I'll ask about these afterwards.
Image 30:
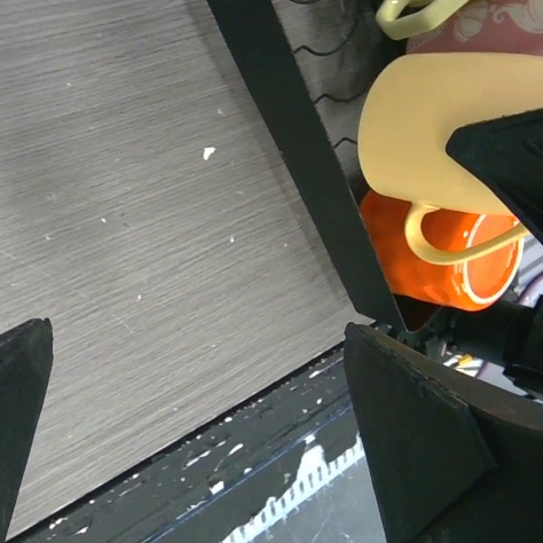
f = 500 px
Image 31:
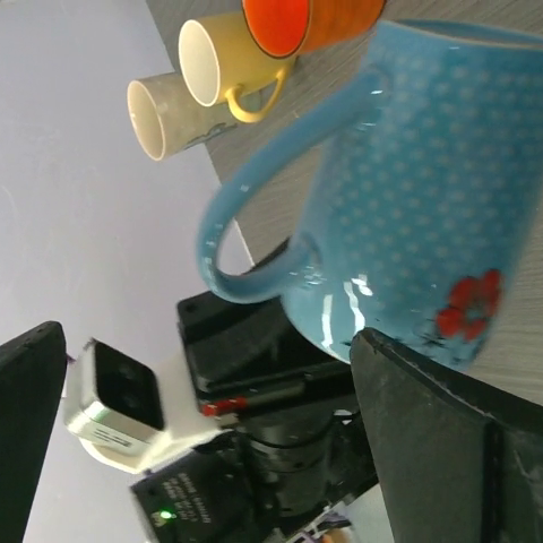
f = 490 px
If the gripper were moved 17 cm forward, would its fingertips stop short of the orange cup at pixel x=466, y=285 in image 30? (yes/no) No
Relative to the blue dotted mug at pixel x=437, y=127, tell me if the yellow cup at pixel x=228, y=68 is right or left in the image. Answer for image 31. Left
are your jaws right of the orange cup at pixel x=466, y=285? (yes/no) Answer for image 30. No
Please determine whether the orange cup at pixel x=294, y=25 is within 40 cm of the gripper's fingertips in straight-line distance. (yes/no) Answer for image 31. Yes
